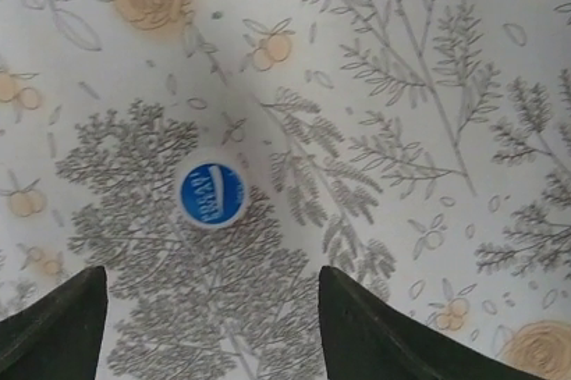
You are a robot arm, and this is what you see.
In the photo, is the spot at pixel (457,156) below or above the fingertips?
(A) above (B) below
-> (A) above
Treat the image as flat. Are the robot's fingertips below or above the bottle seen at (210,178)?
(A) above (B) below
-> (B) below
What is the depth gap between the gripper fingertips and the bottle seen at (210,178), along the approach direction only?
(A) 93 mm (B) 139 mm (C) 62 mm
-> (C) 62 mm
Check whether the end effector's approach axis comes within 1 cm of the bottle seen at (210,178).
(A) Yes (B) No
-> (B) No
